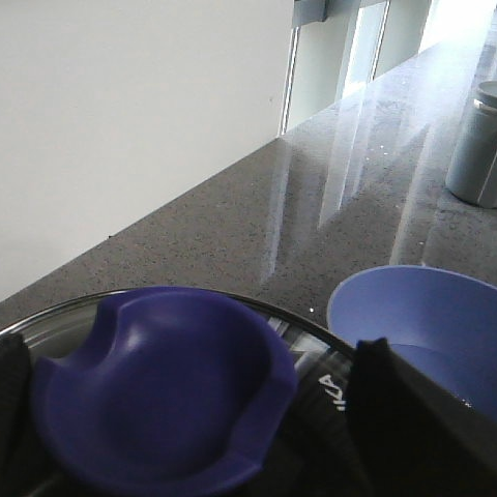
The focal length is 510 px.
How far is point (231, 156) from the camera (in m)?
0.67
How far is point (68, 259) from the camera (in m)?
0.48
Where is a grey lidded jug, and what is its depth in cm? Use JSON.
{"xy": [490, 146], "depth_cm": 55.8}
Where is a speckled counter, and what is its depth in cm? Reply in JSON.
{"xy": [278, 228], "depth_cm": 54.4}
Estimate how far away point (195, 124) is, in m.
0.57
